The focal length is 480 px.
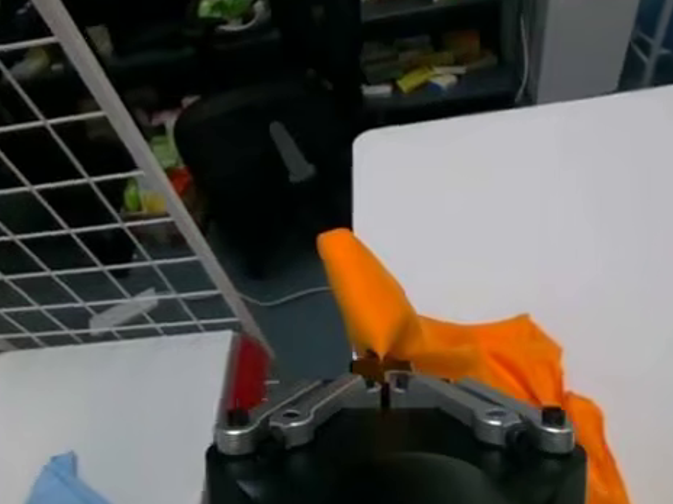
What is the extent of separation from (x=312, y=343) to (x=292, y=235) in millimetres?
425

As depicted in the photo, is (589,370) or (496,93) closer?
(589,370)

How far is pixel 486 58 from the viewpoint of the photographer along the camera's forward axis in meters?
1.841

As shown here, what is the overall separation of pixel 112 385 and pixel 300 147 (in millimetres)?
773

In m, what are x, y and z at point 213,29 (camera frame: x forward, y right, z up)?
(1.609, -0.409, 0.746)

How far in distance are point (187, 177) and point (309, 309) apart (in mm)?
631

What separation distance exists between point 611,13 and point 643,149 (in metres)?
1.285

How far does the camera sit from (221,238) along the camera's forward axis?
1.698 meters

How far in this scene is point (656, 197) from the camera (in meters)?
0.474

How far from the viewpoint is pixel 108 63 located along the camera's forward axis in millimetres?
1755

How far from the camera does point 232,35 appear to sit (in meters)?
1.629

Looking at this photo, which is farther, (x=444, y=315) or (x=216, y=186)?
(x=216, y=186)

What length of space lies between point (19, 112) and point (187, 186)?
781mm

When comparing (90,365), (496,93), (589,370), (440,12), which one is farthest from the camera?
(496,93)

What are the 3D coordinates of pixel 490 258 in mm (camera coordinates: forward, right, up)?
(472, 156, -7)

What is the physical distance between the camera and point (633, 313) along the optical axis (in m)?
0.403

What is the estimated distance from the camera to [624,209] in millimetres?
474

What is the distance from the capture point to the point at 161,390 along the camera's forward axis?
47.0 centimetres

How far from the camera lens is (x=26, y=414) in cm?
48.9

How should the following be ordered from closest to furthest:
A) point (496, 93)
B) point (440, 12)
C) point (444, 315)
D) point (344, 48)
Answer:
point (444, 315) → point (344, 48) → point (440, 12) → point (496, 93)

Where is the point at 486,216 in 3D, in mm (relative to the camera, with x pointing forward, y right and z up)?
(508, 163, 38)

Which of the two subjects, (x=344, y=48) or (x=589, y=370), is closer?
(x=589, y=370)

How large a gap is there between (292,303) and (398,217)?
102.0 centimetres
